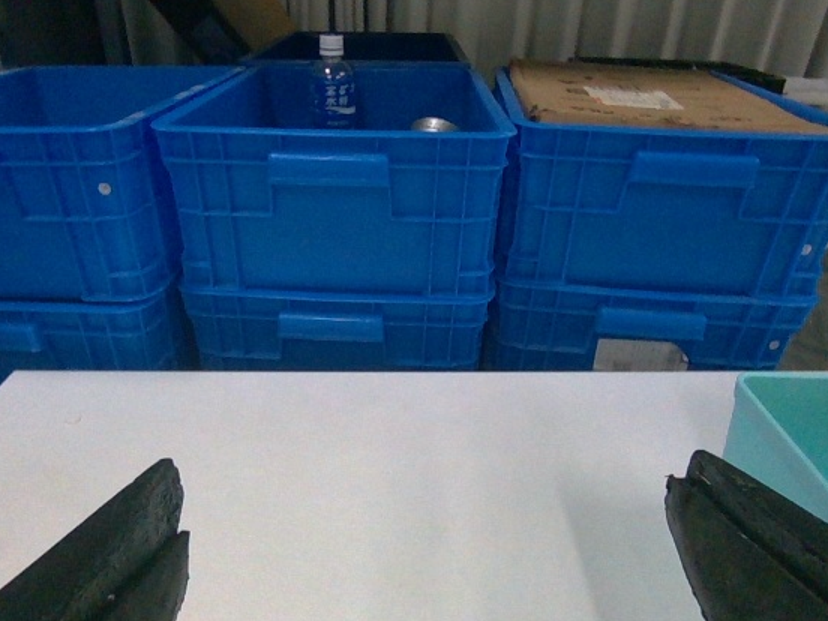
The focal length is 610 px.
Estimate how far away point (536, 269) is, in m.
0.612
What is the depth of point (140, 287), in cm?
56.0
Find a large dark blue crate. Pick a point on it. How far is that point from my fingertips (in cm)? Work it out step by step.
Where the fingertips would meet: at (432, 467), depth ≈ 10.0 cm
Large dark blue crate: at (672, 210), depth ≈ 56.6 cm
Forward = object depth - fingertip depth = 56.6 - 10.0 = 46.6 cm
Right of the fingertips ≈ 26.6 cm
Down from the fingertips ≈ -13.5 cm
Distance = √(forward² + right² + down²) = √(46.6² + 26.6² + (-13.5)²) = 55.3 cm
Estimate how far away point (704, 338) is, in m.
0.626
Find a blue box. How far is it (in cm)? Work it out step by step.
Position in the image: (383, 206)
Opposite edges: (172, 176), (499, 182)
Size in pixels = √((499 - 172)² + (182 - 176)²) = 327 px
True size ≈ 29.2 cm
Depth = focal length · true size / size in pixels = 610 · 29.2 / 327 = 54.5 cm
